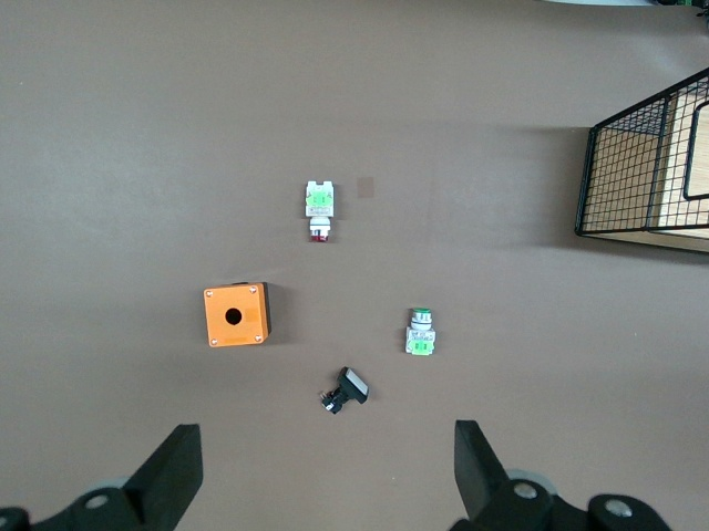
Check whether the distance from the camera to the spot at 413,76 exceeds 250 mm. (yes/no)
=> yes
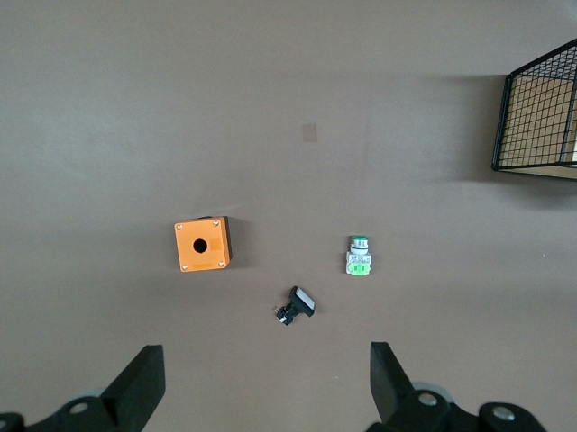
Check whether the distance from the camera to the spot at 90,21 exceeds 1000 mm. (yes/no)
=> no
